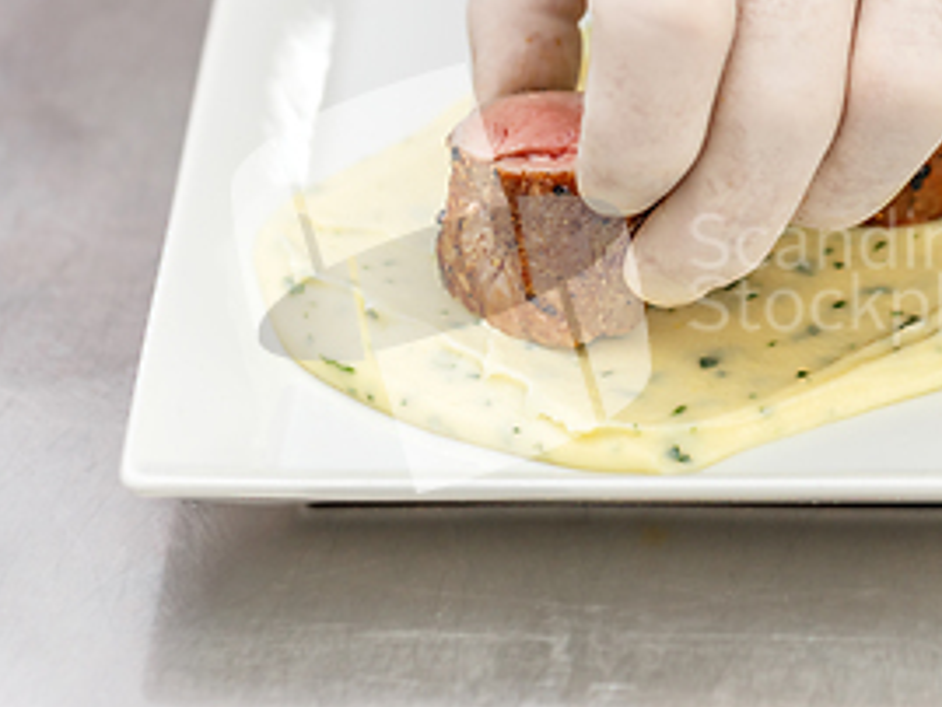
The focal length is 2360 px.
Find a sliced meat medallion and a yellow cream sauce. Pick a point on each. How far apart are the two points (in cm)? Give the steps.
Sliced meat medallion: at (534, 229), depth ≈ 44.4 cm
Yellow cream sauce: at (877, 295), depth ≈ 46.5 cm
Difference in the image plane ≈ 6.8 cm
Depth difference = 46.5 - 44.4 = 2.1 cm
Straight-line distance = √(difference in the image plane² + depth difference²) = √(6.8² + 2.1²) = 7.1 cm
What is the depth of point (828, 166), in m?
0.428
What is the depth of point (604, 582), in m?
0.427
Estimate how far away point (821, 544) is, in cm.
43.1
